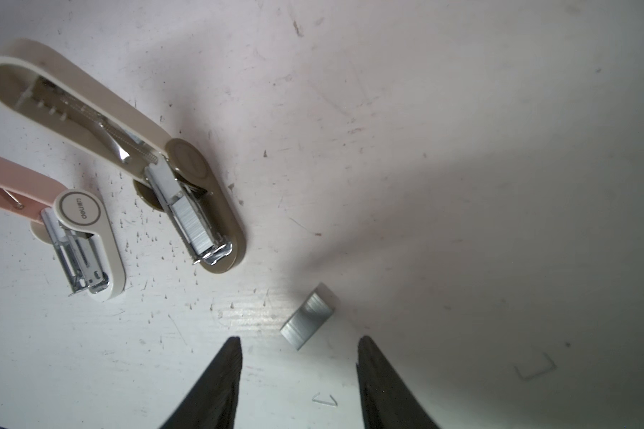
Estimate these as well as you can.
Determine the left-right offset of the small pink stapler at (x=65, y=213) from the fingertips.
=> From here, 133mm to the left.
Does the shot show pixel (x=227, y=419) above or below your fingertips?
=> In the shot, pixel (x=227, y=419) is below the fingertips.
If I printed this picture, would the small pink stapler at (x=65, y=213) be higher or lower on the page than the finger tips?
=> The small pink stapler at (x=65, y=213) is higher in the picture.
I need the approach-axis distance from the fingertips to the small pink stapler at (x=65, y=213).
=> That'd be 62mm.
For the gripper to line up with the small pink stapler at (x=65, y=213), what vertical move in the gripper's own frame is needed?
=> About 24mm up.
